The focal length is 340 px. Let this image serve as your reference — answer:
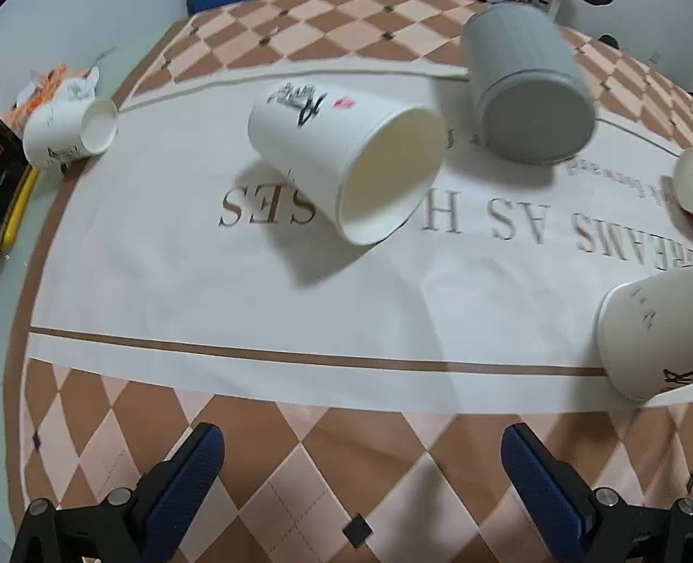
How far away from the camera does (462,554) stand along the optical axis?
12.3 centimetres

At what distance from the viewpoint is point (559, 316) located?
0.542 ft

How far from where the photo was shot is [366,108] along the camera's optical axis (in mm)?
134

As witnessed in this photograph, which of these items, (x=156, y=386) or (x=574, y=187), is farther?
(x=574, y=187)

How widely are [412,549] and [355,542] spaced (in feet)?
0.10

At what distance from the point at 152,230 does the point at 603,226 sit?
31.2 centimetres

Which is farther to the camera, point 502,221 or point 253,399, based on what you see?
point 502,221

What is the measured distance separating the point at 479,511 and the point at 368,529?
57 millimetres

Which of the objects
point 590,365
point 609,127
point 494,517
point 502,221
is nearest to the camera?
point 494,517

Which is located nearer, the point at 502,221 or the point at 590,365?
the point at 590,365

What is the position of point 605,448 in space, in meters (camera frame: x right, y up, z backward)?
(0.152, -0.091, -0.134)

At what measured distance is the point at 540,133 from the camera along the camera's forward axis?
173 millimetres

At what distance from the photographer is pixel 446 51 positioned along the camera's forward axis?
260mm

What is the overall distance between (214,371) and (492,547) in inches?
7.01

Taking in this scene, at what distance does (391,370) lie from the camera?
162 mm

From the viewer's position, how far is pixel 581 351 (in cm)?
15.7

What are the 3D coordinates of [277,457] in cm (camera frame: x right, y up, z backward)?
(-3.5, -8.7, -14.9)

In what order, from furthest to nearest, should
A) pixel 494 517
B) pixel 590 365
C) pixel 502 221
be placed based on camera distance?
pixel 502 221 → pixel 590 365 → pixel 494 517

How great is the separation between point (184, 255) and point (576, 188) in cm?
27.1

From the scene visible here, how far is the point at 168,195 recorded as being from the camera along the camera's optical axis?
21.4 cm

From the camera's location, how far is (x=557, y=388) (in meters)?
0.15

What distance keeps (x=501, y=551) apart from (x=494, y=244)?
0.17 meters

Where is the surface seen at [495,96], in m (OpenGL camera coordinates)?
(0.083, 0.110, -0.160)
